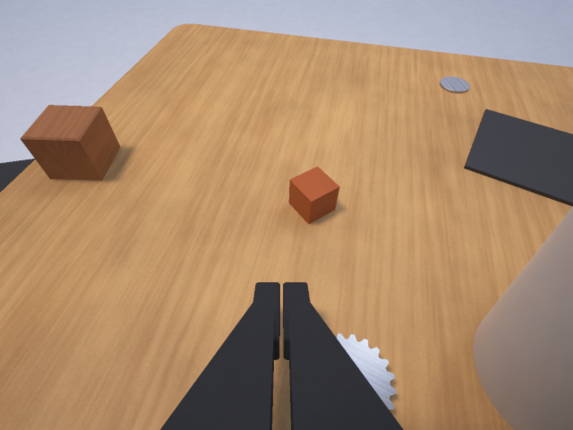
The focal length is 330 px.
closer to camera (the coin at [454, 84] vs the cube at [72, 142])	The cube
the block at [313, 194] depth	0.15 meters
point-to-point distance the coin at [454, 84]–the block at [313, 194]	0.17 meters
the point at [122, 280] z-depth	0.14 meters
distance camera to the tile at [524, 156]	0.20 meters
camera depth of the point at [66, 313]	0.13 meters
